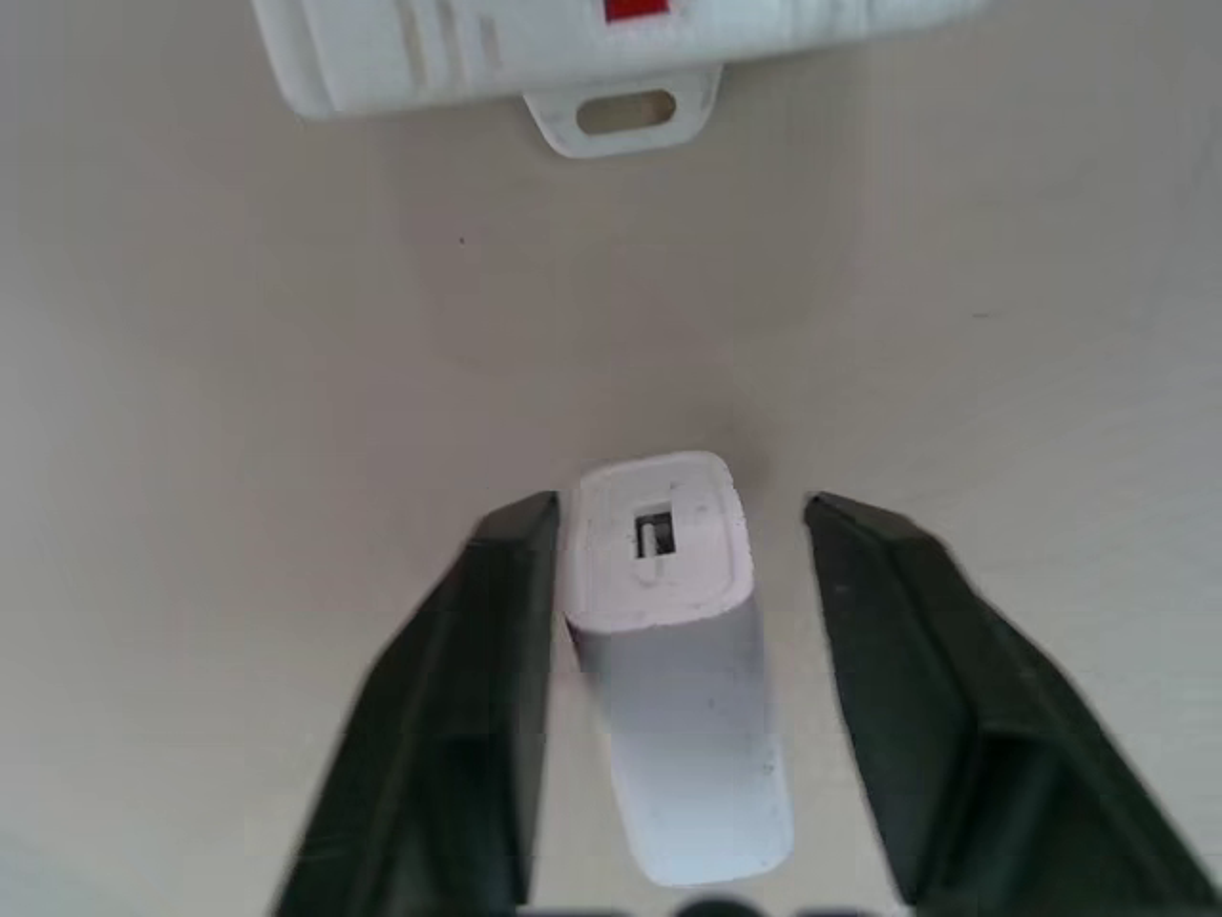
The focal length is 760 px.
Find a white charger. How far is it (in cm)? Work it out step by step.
Pixel: (674, 631)
Opposite edges: (588, 685), (764, 656)
Size in pixels = √((764 - 588)² + (685 - 656)²) = 178 px
Physical size ≈ 2.1 cm
Depth = focal length × physical size / size in pixels = 760 × 2.1 / 178 = 9.0 cm
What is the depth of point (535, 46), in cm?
6.6
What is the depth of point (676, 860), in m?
0.104
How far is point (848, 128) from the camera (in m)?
0.093
